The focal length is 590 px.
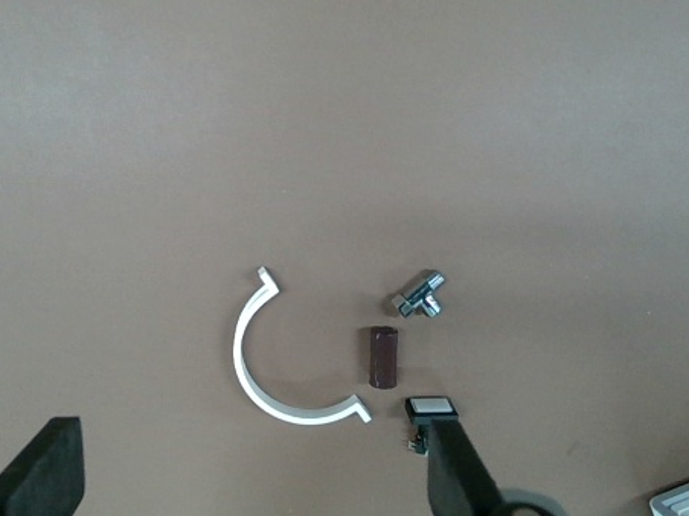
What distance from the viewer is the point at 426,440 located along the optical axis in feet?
2.178

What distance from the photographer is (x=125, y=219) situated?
591 millimetres

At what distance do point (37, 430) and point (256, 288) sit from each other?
285 millimetres

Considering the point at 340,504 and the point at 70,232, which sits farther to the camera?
the point at 340,504

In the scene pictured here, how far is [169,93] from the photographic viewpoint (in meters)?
0.574

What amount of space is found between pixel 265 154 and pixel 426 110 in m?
0.171

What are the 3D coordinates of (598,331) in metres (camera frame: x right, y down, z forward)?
(0.280, 0.080, 0.684)

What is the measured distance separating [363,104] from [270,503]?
0.450 m

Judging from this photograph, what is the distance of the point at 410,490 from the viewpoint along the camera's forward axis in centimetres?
68.9

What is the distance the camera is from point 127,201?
0.588m

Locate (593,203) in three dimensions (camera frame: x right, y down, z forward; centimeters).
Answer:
(26.6, -6.0, 65.6)

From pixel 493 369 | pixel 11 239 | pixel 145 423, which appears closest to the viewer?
pixel 11 239

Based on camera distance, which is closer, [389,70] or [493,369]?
[389,70]

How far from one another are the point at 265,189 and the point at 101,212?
17.1cm

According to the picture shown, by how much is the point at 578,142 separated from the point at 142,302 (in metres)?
0.491

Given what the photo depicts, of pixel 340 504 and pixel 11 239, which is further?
pixel 340 504

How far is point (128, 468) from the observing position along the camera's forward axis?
64.0 cm

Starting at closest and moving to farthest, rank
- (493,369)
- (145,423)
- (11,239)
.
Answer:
(11,239), (145,423), (493,369)

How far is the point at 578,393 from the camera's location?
0.695 meters

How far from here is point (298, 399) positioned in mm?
651

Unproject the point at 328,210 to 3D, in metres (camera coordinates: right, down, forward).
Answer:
(-0.018, -0.050, 0.618)

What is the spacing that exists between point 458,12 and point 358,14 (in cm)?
10.2

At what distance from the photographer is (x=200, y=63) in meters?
0.573
